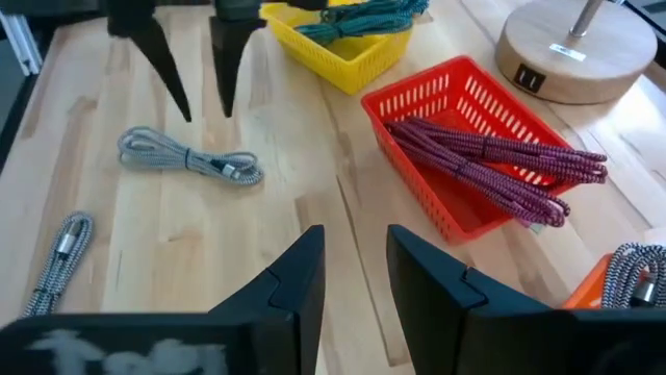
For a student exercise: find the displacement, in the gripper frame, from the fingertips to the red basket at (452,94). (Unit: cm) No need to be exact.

Right 11 cm, up 2 cm, forward 24 cm.

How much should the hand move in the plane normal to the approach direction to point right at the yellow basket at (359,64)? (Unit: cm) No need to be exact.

Right 2 cm, up 5 cm.

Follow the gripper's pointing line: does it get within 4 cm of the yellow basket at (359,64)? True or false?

False.

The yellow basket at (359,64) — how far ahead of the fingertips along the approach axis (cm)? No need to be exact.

26 cm.

